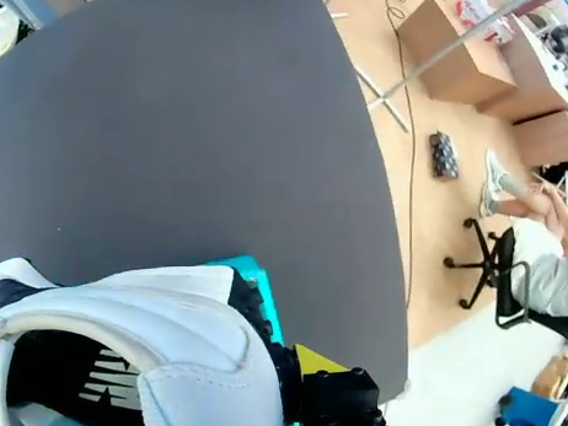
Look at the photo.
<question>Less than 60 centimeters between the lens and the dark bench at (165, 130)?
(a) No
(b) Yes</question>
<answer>b</answer>
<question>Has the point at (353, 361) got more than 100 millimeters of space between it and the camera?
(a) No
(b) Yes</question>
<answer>b</answer>
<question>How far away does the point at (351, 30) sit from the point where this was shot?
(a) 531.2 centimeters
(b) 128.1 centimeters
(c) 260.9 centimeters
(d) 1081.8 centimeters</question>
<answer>b</answer>
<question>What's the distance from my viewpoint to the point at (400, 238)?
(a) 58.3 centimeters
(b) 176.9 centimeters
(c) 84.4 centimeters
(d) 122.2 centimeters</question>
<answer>d</answer>
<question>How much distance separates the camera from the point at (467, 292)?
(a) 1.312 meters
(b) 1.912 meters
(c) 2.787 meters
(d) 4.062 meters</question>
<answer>a</answer>
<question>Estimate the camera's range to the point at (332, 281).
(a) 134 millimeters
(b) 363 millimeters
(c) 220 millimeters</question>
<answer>b</answer>
